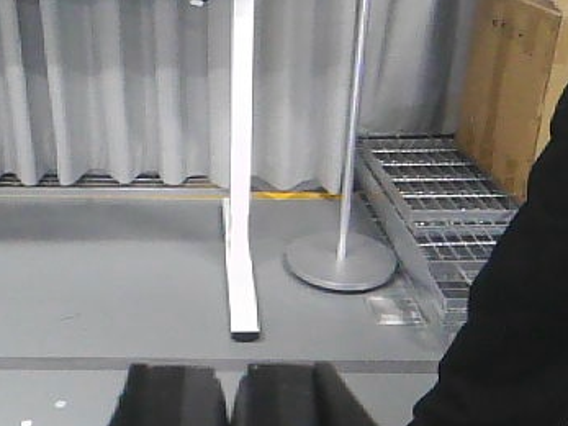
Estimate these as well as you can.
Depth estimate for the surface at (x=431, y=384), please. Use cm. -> Depth: 160.9cm.
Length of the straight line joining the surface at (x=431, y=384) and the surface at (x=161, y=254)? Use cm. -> It comes to 76.7cm.
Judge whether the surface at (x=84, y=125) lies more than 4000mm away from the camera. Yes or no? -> No
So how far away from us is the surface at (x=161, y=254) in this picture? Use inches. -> Around 80.0in.
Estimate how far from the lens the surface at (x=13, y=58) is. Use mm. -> About 2141mm.
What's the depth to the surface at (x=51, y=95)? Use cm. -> That's 219.3cm.
